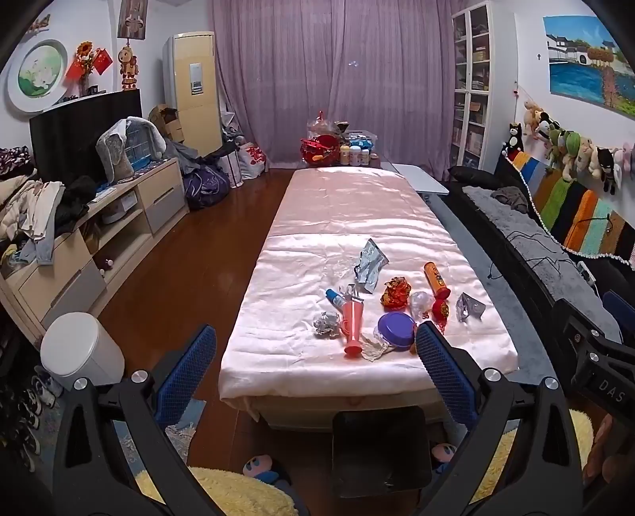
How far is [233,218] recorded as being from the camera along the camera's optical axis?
165.6cm

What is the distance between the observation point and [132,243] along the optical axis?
1235 millimetres

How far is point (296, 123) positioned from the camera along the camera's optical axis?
2.287 m

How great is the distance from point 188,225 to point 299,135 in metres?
1.500

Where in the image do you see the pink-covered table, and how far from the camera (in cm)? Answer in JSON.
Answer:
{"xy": [357, 222], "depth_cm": 70.9}

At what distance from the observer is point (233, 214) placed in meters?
1.695

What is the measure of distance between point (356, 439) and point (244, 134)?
2743mm

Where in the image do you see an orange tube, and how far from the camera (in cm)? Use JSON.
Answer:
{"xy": [435, 280], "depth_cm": 46.5}

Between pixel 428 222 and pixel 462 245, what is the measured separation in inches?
30.75

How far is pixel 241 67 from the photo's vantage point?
188.2 centimetres

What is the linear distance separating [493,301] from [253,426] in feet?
3.608

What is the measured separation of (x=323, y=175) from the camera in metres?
1.072

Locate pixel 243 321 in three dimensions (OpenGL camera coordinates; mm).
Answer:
(-136, -121, -423)

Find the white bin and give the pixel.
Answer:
(81, 349)

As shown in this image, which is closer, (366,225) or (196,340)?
(196,340)

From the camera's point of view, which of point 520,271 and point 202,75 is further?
point 202,75

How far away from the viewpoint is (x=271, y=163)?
256.3 centimetres

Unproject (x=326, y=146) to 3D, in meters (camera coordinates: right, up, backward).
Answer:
(0.045, 0.601, -1.250)

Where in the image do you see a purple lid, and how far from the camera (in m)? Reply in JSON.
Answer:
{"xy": [396, 330], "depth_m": 0.373}

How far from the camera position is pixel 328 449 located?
1.710 ft

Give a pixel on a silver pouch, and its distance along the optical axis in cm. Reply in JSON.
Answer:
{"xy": [370, 265], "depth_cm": 51.0}

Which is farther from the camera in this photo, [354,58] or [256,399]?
[354,58]
